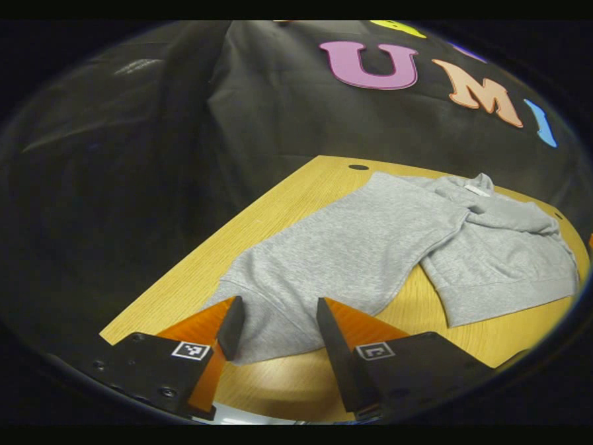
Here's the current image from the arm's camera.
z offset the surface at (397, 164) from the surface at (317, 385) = 50.3 cm.
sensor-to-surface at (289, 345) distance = 12.8 cm.
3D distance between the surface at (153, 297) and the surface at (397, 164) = 70.6 cm.
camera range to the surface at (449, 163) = 57.5 cm.
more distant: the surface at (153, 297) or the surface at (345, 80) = The surface at (345, 80).
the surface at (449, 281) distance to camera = 16.5 cm.
